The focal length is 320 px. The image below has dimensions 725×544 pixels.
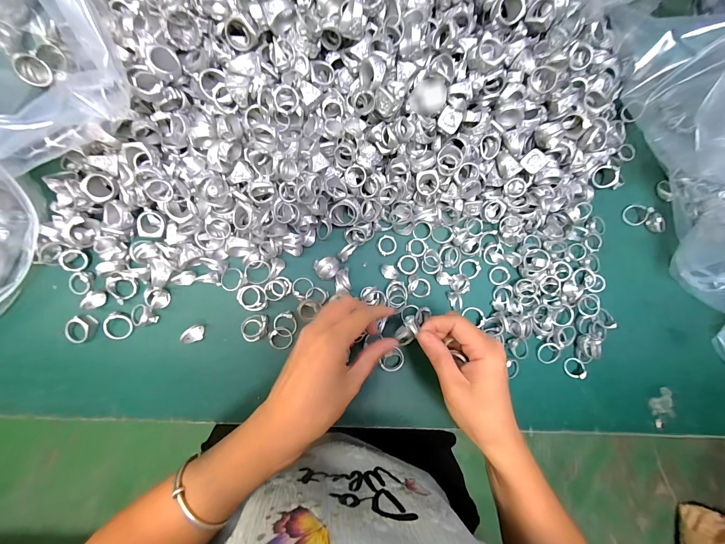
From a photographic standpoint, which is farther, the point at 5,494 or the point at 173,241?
the point at 5,494

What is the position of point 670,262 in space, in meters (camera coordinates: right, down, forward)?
(0.373, -0.012, 0.387)

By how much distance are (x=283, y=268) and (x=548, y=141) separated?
307 millimetres

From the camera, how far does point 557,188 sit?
36.0 centimetres

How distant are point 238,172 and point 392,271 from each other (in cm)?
18.1

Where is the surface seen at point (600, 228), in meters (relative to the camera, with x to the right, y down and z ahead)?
(0.292, -0.054, 0.392)

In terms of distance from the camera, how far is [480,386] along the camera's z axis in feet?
0.82

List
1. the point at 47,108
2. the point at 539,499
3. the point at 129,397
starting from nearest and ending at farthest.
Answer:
the point at 47,108 < the point at 539,499 < the point at 129,397

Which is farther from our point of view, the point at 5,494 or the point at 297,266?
the point at 5,494

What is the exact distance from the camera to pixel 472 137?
327mm

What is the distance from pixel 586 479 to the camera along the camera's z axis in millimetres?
1105

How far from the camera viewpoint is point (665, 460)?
3.773ft

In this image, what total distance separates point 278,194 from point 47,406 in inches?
11.06

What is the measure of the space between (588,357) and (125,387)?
0.48 metres

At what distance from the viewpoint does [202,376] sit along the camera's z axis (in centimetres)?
31.9

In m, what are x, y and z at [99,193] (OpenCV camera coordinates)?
(-0.235, -0.070, 0.286)

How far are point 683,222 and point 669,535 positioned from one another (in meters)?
1.46

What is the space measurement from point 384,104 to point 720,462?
1.75m

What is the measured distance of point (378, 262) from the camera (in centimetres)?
34.6

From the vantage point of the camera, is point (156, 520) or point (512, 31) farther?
point (512, 31)

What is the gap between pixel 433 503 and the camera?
24.1 cm

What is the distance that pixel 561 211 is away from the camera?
0.37 meters

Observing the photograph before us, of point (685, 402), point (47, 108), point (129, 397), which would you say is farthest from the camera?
point (685, 402)
